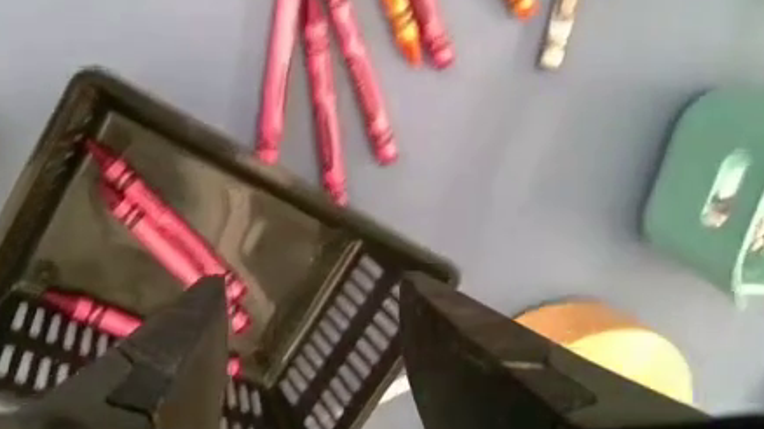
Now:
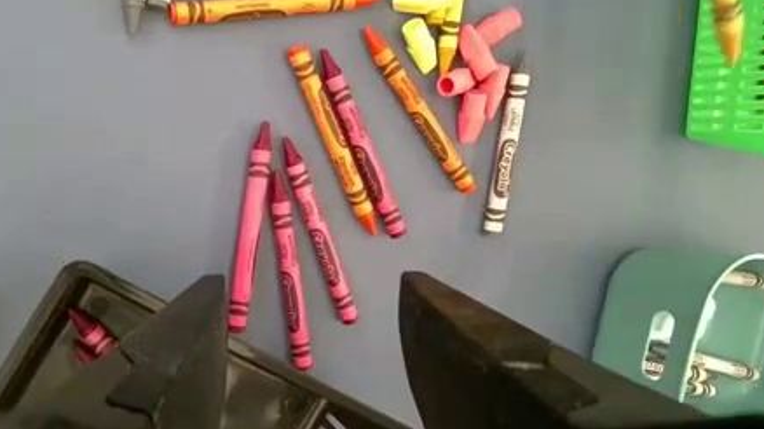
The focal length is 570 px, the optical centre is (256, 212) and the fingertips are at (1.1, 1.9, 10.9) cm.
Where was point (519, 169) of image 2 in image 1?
out of view
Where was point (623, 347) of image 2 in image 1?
[684, 193]
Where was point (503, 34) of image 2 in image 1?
out of view
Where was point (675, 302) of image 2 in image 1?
[750, 147]
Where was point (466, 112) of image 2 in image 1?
out of view
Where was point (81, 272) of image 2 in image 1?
[94, 79]
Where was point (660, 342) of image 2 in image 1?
[725, 194]
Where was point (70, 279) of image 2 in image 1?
[83, 86]
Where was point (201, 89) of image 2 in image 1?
out of view
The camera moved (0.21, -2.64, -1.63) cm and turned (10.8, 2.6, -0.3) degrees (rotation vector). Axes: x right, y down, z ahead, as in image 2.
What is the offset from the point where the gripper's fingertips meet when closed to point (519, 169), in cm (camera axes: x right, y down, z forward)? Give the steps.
In image 1: out of view, so can't triangulate
Depth ≈ 28.6 cm
Right of the camera = (x - centre x) * depth / focal length = (519 - 256) * 28.6 / 570 = 13.2 cm
Down from the camera = (y - centre y) * depth / focal length = (169 - 212) * 28.6 / 570 = -2.2 cm
Offset = (right, down, depth) - fingertips = (13.2, -2.2, 28.6) - (1.1, 1.9, 10.9) = (12.1, -4.1, 17.7) cm
Between the fingers? no
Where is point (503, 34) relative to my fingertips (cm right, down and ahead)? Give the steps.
In image 1: out of view, so can't triangulate
Depth ≈ 26.2 cm
Right of the camera = (x - centre x) * depth / focal length = (503 - 256) * 26.2 / 570 = 11.4 cm
Down from the camera = (y - centre y) * depth / focal length = (34 - 212) * 26.2 / 570 = -8.2 cm
Offset = (right, down, depth) - fingertips = (11.4, -8.2, 26.2) - (1.1, 1.9, 10.9) = (10.3, -10.1, 15.3) cm
Between the fingers? no
